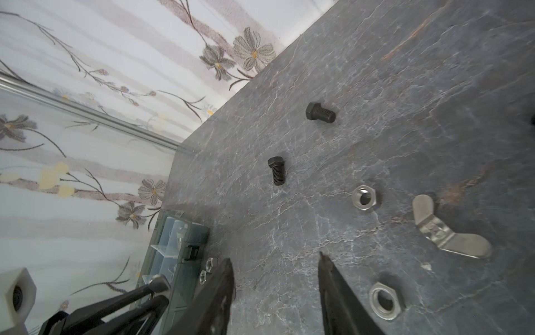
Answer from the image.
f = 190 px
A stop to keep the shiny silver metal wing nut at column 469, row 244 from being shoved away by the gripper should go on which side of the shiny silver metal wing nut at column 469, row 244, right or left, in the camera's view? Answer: right
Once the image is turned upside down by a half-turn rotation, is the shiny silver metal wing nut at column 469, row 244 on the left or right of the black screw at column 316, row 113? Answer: left
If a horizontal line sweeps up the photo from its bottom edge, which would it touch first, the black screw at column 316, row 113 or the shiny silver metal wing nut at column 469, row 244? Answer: the shiny silver metal wing nut
